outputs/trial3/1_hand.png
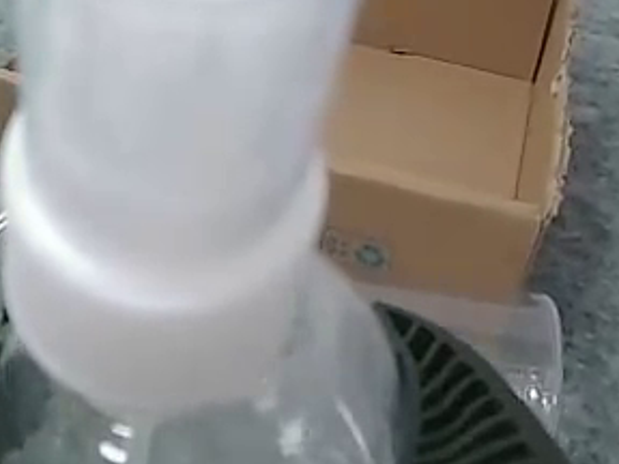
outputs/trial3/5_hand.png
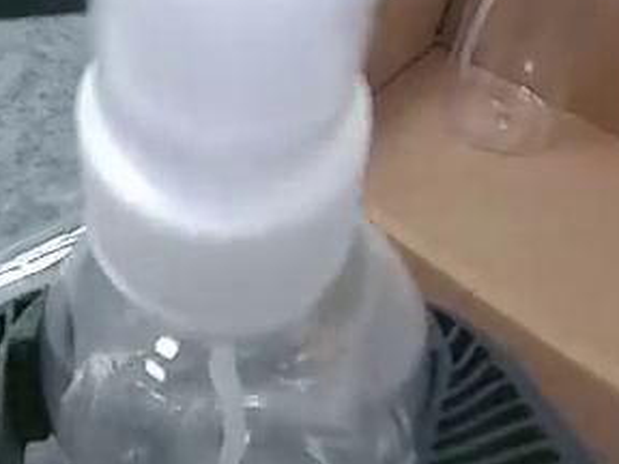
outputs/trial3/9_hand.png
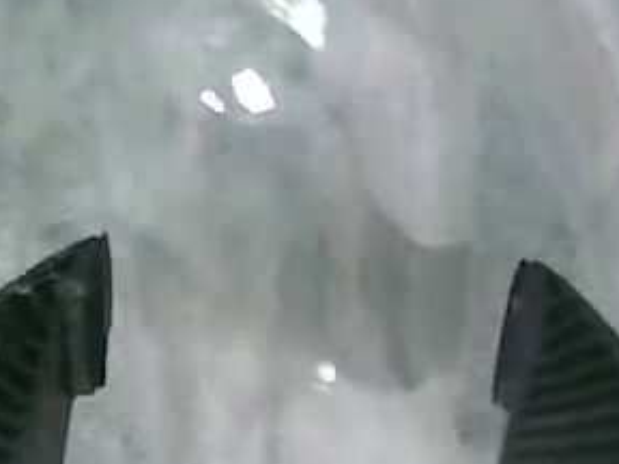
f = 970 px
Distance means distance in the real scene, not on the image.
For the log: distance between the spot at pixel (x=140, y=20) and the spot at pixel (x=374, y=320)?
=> 6.2 centimetres
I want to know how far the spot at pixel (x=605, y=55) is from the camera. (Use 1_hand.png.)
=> 39.3 centimetres
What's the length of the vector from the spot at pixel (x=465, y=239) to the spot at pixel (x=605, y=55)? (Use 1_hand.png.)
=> 16.4 centimetres
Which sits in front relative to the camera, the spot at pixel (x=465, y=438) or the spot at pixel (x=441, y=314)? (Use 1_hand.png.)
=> the spot at pixel (x=465, y=438)
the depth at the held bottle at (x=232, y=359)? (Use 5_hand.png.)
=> 9.8 centimetres
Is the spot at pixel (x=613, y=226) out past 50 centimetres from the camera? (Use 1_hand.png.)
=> no
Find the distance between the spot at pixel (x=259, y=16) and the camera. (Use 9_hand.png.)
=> 13.5 centimetres
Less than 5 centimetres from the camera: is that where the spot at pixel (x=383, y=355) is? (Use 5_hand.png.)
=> no
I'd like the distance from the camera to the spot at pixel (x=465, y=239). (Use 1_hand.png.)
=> 26.7 centimetres
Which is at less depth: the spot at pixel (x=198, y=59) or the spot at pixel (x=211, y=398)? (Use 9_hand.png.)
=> the spot at pixel (x=198, y=59)
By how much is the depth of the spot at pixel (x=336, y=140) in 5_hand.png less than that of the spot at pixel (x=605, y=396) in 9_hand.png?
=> 3.5 centimetres
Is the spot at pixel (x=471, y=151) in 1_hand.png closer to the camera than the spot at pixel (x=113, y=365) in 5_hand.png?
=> no
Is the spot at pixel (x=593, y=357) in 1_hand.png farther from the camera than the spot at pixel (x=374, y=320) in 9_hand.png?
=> yes
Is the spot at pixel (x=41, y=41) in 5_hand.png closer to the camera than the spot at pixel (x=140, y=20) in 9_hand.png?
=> no
